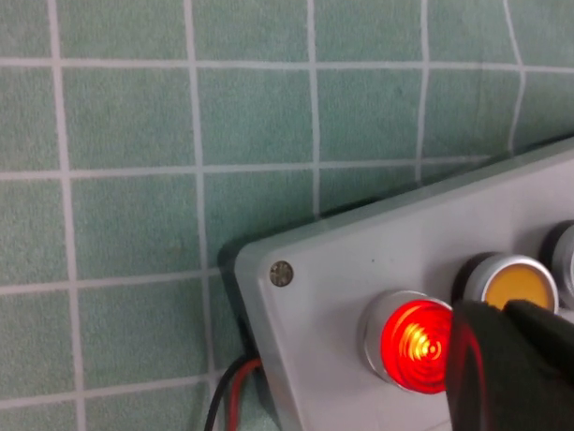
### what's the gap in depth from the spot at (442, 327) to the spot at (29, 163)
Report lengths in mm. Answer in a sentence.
The spot at (29, 163) is more remote from the camera than the spot at (442, 327) by 49 millimeters.

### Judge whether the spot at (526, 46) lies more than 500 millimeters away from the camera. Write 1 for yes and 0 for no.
0

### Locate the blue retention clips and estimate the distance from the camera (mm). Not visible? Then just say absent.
absent

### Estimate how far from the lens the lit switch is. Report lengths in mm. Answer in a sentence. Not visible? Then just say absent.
In this image, the depth of the lit switch is roughly 147 millimeters.

